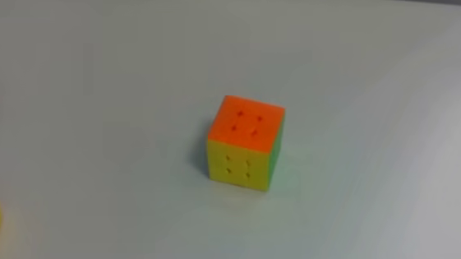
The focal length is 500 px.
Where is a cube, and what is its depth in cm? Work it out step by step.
Pixel: (245, 141)
Edges: (234, 184), (252, 100)
Size in the image = √((252 - 234)² + (184 - 100)²) = 86 px
Actual size ≈ 7.3 cm
Distance = focal length · actual size / size in the image = 500 · 7.3 / 86 = 42.4 cm
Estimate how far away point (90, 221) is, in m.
0.416
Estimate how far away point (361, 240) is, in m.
0.405
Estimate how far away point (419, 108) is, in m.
0.484
